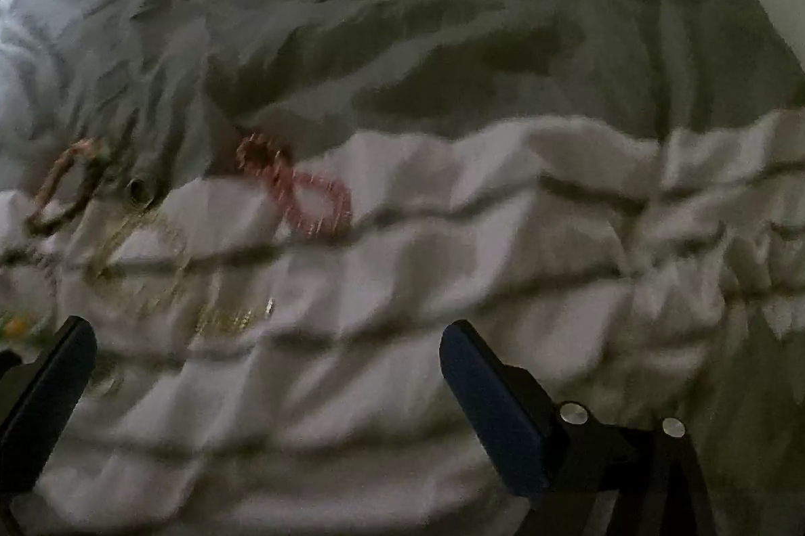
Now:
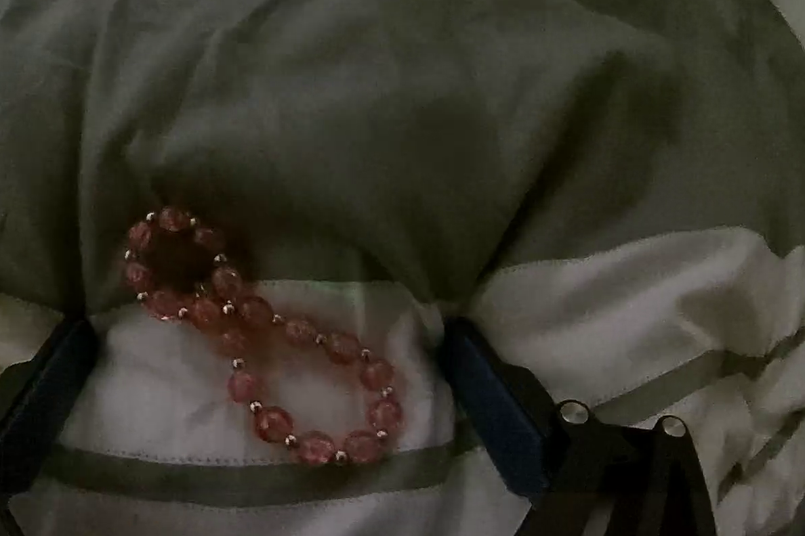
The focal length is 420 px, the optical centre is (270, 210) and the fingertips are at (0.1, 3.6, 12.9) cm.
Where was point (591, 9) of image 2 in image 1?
out of view
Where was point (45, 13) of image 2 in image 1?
[163, 59]
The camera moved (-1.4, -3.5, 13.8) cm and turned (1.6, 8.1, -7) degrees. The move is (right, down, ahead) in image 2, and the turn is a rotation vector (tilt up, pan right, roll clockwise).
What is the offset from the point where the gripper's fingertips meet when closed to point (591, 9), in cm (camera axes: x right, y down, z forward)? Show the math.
Same point in image 1: out of view, so can't triangulate
Estimated depth ≈ 14.5 cm
Right of the camera ≈ 16.1 cm
Down from the camera ≈ -10.1 cm
Offset = (right, down, depth) − fingertips = (16.1, -10.1, 14.5) − (0.1, 3.6, 12.9) = (16.0, -13.7, 1.6) cm
Between the fingers? no
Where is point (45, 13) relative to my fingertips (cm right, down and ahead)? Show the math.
Same point in image 1: (163, 59)
Lens distortion: too large to triangulate
Estimated depth ≈ 13.6 cm
Right of the camera ≈ -8.9 cm
Down from the camera ≈ -7.9 cm
Offset = (right, down, depth) − fingertips = (-8.9, -7.9, 13.6) − (0.1, 3.6, 12.9) = (-9.0, -11.5, 0.7) cm
Between the fingers? no
